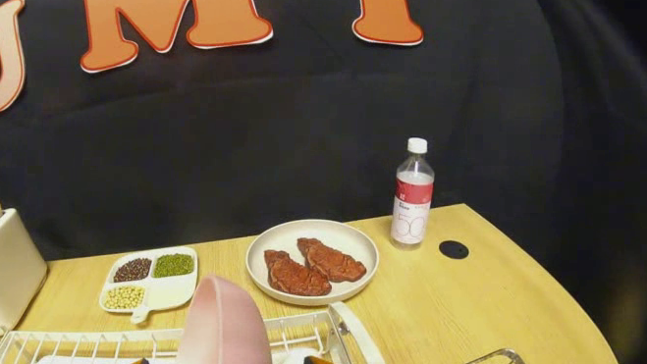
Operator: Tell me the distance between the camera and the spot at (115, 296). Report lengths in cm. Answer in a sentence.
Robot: The estimated depth of the spot at (115, 296) from the camera is 35.9cm.
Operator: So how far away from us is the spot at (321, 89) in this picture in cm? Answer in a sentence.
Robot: Looking through the camera, the spot at (321, 89) is about 56.1cm away.
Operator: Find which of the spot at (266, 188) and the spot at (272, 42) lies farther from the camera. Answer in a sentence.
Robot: Of the spot at (266, 188) and the spot at (272, 42), the more distant from the viewpoint is the spot at (266, 188).
